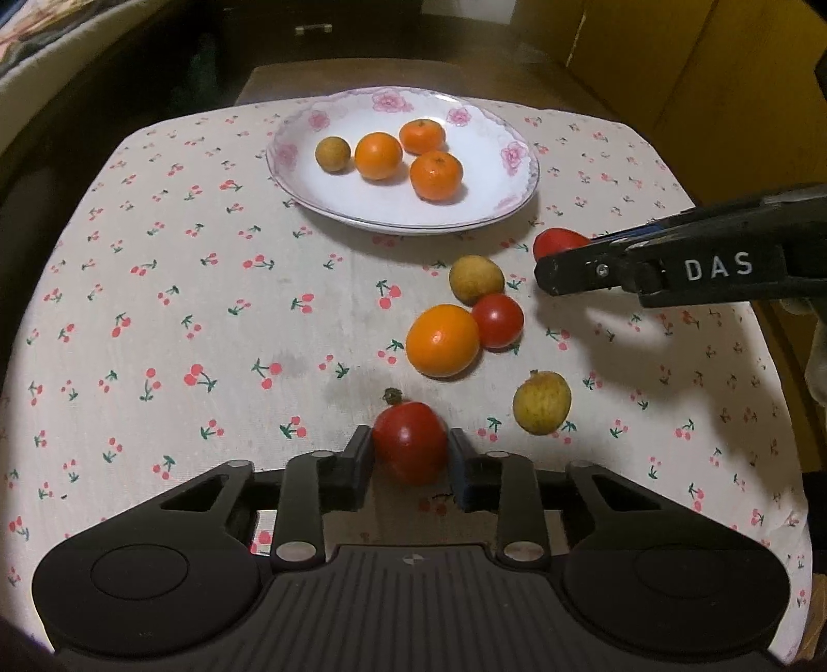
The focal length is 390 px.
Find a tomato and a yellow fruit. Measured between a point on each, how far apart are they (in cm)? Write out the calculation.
Tomato: pixel (498, 316), depth ≈ 19.1 cm
Yellow fruit: pixel (541, 405), depth ≈ 17.1 cm
Difference across the image ≈ 4.6 cm
Depth difference = 19.1 - 17.1 = 2.0 cm
Total distance = sqrt(difference across the image^2 + depth difference^2) = sqrt(4.6^2 + 2.0^2) = 5.0 cm
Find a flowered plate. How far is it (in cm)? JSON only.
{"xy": [501, 164], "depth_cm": 26.5}
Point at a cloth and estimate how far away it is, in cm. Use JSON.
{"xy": [202, 320], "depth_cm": 19.3}
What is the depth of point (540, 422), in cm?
17.2
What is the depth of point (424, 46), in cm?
106.3
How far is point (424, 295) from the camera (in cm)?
21.9
